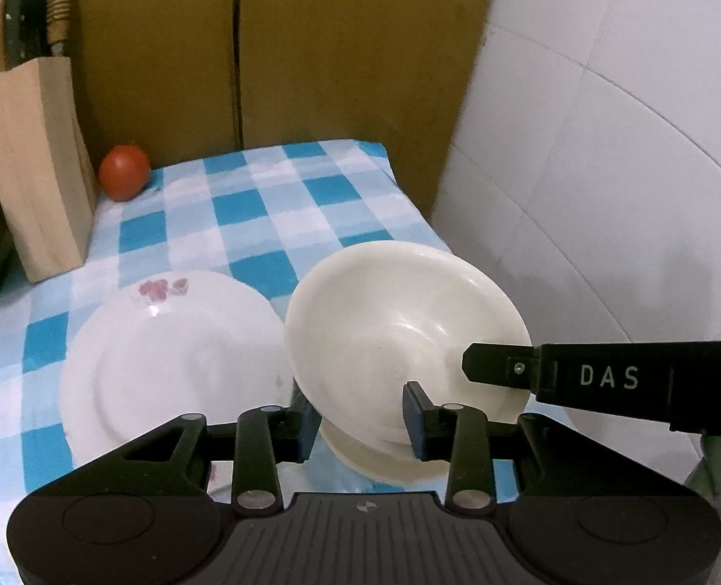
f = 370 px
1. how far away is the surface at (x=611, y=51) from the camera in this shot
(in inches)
Around 11.1 in.
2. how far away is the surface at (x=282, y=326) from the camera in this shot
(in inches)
Around 9.5 in.
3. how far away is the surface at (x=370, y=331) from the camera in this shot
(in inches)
Around 7.3 in.
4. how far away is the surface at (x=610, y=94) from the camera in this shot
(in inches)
Around 12.2 in.
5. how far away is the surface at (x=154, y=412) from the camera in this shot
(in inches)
Around 8.1 in.
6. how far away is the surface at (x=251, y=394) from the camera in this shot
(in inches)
Around 8.3 in.
